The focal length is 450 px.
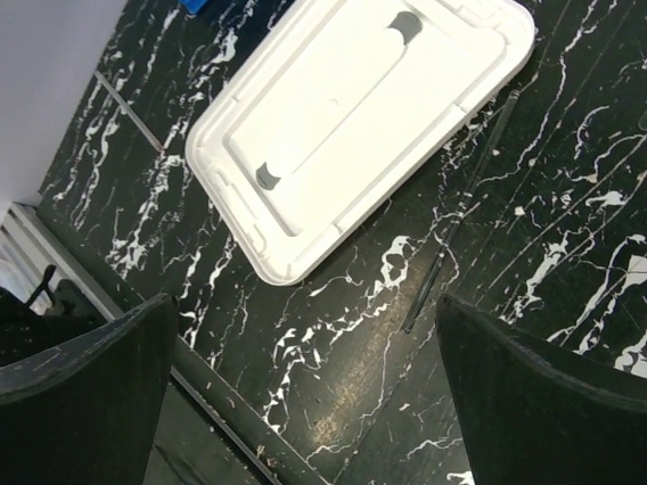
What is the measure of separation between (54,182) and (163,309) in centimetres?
60.8

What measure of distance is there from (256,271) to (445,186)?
0.177 metres

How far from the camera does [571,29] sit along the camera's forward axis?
325mm

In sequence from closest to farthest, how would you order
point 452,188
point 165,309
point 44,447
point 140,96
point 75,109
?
point 44,447, point 165,309, point 452,188, point 140,96, point 75,109

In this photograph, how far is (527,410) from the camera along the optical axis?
0.088m

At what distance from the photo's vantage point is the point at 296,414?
37.6 cm

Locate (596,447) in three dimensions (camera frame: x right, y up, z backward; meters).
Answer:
(0.041, -0.031, -0.067)

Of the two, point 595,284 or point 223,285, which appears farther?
point 223,285

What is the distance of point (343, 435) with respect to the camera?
353mm

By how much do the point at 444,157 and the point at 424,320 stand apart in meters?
0.128

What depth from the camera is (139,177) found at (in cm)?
53.4

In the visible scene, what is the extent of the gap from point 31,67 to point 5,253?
0.275 m

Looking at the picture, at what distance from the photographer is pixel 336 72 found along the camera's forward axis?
41.5 cm

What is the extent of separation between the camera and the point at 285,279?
0.391 meters

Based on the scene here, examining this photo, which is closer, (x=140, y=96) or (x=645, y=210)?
(x=645, y=210)

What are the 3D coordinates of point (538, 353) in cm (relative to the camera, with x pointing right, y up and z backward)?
(4.5, -2.3, -9.4)

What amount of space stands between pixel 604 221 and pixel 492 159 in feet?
0.281

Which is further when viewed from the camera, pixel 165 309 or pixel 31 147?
pixel 31 147

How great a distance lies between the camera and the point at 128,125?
0.563 meters

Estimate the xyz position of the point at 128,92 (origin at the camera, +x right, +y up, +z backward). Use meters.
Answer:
(-0.255, 0.195, -0.576)

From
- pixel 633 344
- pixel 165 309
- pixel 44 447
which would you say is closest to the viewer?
pixel 44 447

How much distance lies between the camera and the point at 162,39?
1.841ft

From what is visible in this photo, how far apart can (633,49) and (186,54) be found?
0.447 m
